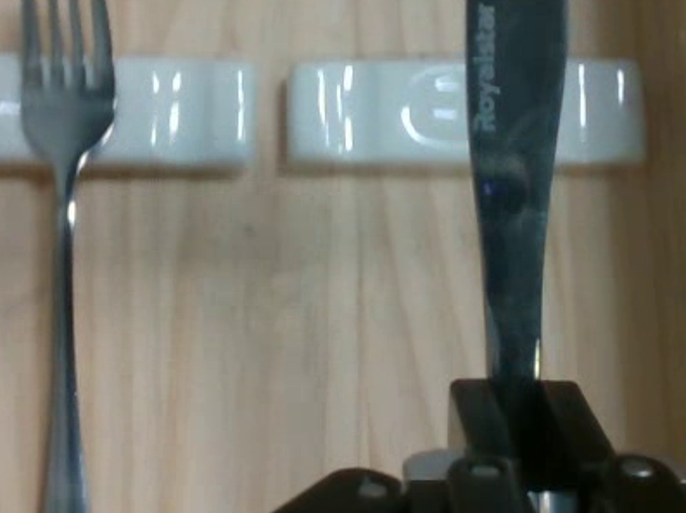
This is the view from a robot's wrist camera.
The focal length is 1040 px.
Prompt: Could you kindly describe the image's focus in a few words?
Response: Slightly soft and blurry.

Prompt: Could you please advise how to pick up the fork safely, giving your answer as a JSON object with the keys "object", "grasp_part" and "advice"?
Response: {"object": "fork", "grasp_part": "handle", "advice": "Grip the handle firmly, keep clear of the tines, and lift gently so it does not knock the white rest beneath it."}

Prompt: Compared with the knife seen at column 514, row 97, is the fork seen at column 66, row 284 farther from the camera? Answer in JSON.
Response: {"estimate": true}

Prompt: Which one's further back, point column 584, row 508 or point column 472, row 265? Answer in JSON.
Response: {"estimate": "point column 472, row 265"}

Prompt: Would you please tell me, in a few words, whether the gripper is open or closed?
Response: Closed around an object.

